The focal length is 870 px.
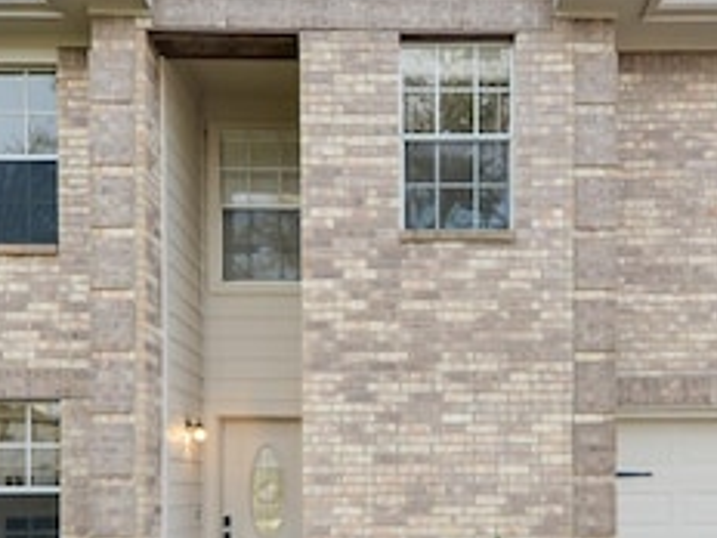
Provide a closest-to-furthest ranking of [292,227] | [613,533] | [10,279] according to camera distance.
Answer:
[613,533]
[10,279]
[292,227]

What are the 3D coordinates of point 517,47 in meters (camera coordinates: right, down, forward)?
(1.31, -1.74, 7.30)

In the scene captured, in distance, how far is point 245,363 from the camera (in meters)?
9.04

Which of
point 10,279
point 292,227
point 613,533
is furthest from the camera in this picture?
point 292,227

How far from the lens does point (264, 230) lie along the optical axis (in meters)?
9.29

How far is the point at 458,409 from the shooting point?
683cm

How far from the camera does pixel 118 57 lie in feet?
24.5

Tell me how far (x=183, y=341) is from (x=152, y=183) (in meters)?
1.60

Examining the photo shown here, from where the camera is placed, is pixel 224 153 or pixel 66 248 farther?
pixel 224 153

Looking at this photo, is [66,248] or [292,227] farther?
[292,227]

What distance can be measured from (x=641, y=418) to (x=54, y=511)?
525 centimetres

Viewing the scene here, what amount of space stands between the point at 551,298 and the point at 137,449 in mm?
3559

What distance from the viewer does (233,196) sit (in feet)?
30.6

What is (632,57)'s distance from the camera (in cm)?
807

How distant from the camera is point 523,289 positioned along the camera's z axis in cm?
697

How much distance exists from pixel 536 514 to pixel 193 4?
496 cm

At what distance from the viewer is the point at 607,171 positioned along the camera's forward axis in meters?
7.06

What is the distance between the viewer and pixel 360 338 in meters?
6.98

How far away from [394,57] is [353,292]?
6.32 ft

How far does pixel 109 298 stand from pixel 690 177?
5.14 m

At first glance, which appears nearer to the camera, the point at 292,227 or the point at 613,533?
the point at 613,533

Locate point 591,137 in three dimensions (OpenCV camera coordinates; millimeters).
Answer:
(1895, -1022, 7127)

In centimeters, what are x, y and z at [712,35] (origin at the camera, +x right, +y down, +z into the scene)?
(312, -200, 784)
